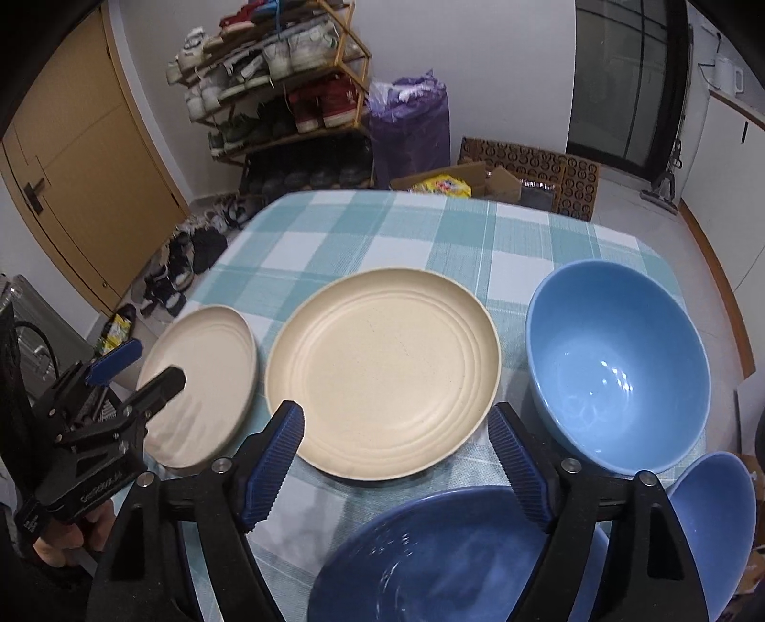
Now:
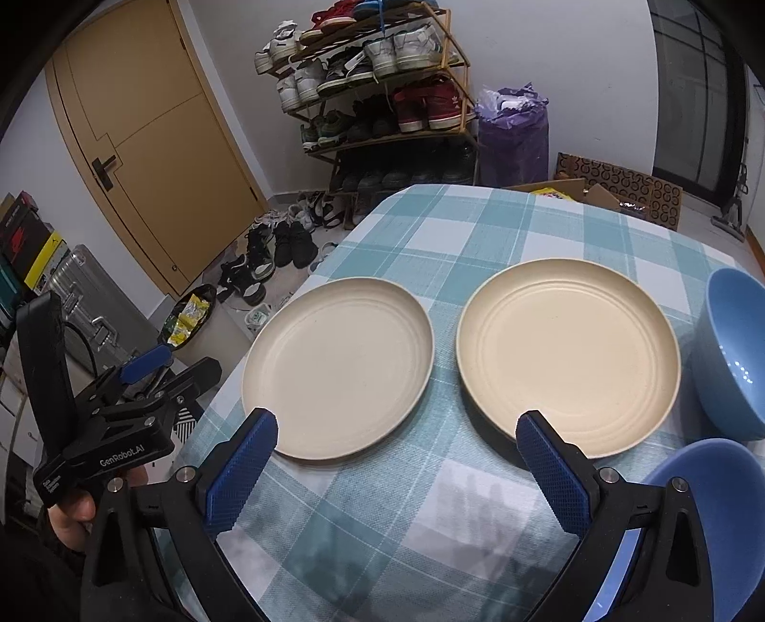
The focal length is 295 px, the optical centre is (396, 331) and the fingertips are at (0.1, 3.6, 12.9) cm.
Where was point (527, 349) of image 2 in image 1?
[339, 368]
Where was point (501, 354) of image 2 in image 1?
[314, 374]
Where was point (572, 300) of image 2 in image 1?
[396, 310]
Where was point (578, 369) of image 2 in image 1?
[387, 386]
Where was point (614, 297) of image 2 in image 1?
[440, 302]
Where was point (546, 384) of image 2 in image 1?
[354, 402]
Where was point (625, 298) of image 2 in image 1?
[451, 302]
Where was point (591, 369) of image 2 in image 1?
[401, 385]
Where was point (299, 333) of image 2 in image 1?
[173, 360]
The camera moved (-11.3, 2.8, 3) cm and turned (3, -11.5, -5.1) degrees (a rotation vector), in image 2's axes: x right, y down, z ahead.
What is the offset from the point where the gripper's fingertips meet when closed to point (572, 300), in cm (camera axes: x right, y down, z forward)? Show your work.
Match in image 1: (396, 310)
Lens distortion: too large to triangulate
Depth ≈ 24.2 cm
Right of the camera ≈ 16.7 cm
Down from the camera ≈ -2.9 cm
Offset = (right, down, depth) - fingertips = (16.7, -2.9, 24.2) - (0.1, 3.6, 12.9) = (16.6, -6.5, 11.3) cm
Between the fingers? no
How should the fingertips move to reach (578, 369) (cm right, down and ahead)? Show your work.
Match in image 1: (387, 386)
Lens distortion: too large to triangulate
Depth ≈ 20.7 cm
Right of the camera ≈ 14.9 cm
Down from the camera ≈ 3.1 cm
Offset = (right, down, depth) - fingertips = (14.9, 3.1, 20.7) - (0.1, 3.6, 12.9) = (14.8, -0.5, 7.8) cm
Between the fingers? no
